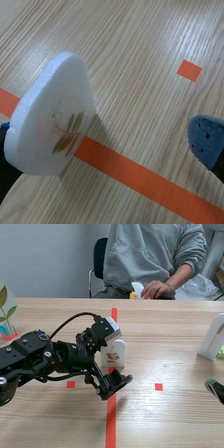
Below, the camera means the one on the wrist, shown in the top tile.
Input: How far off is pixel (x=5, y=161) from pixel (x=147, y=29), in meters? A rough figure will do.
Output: Roughly 0.18 m in a straight line.
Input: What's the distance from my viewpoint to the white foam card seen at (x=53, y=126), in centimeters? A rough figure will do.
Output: It's roughly 9 cm from the lens.
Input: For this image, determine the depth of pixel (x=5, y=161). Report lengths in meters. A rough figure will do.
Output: Approximately 0.08 m.
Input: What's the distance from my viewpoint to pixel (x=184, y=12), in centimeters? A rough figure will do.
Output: Depth: 21 cm.
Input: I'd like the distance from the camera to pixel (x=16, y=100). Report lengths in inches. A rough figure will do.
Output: It's 7 in away.
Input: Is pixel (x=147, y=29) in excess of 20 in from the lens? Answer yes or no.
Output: No.
